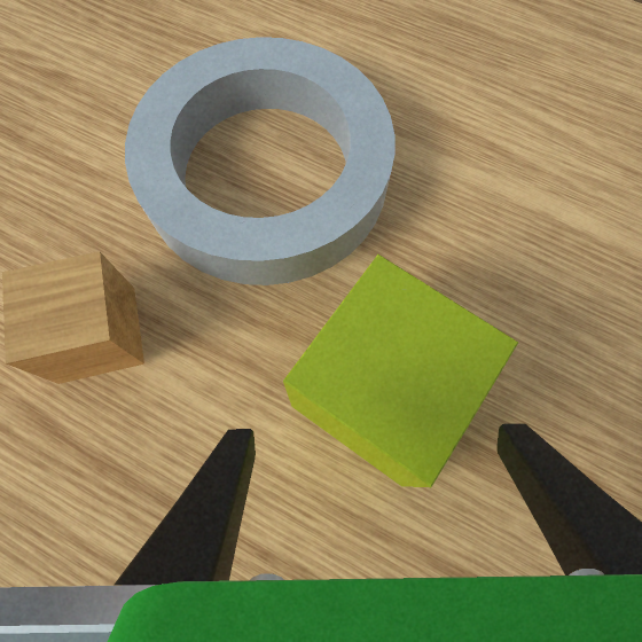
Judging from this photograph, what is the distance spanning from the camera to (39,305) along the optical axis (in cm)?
16.7

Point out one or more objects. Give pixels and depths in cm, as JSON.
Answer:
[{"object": "block", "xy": [398, 374], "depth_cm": 14.2}, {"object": "cube", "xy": [70, 319], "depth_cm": 16.5}]

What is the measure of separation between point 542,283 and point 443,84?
4.52 inches

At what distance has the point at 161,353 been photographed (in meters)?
0.20

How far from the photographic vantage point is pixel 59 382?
0.19 m

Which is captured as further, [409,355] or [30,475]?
[30,475]

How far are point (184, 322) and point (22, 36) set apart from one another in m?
0.19

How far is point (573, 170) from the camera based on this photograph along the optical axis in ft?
0.74

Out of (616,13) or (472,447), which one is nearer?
(472,447)

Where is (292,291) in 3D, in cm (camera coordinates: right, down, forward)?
(-1.2, -1.3, 20.6)

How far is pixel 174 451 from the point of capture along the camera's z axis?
0.18m

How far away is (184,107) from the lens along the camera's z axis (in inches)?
8.19

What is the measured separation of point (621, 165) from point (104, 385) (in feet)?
0.83

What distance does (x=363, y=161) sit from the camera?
0.20 metres

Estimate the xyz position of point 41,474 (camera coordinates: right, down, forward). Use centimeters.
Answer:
(-10.6, 5.8, 18.1)

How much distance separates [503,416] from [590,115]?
160 millimetres

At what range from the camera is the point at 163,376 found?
0.636ft

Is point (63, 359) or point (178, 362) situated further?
point (178, 362)
